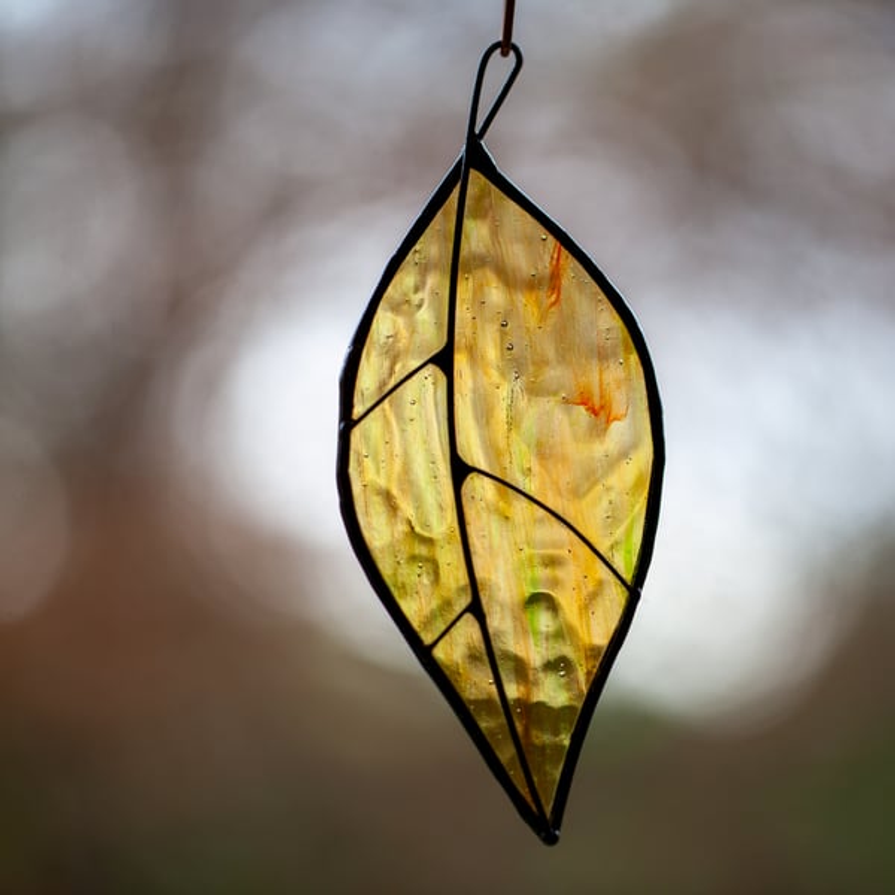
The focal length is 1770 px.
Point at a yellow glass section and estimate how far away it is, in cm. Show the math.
Location: (548, 376)
Endpoints: (473, 170), (628, 579)
Apparent span = sqrt((628 - 473)^2 + (579 - 170)^2) = 437 px
Real span ≈ 6.8 cm
Depth = focal length * real span / apparent span = 1770 * 6.8 / 437 = 27.5 cm
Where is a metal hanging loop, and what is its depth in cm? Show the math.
Location: (500, 94)
Endpoints: (467, 145), (510, 44)
Apparent span = sqrt((510 - 467)^2 + (145 - 44)^2) = 110 px
Real span ≈ 1.7 cm
Depth = focal length * real span / apparent span = 1770 * 1.7 / 110 = 27.4 cm
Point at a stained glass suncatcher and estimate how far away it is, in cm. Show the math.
Location: (500, 467)
Endpoints: (488, 49), (542, 837)
Apparent span = sqrt((542 - 488)^2 + (837 - 49)^2) = 790 px
Real span ≈ 12.2 cm
Depth = focal length * real span / apparent span = 1770 * 12.2 / 790 = 27.3 cm
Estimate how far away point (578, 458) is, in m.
0.28
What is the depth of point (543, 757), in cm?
27.1
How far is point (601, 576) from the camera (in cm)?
27.4
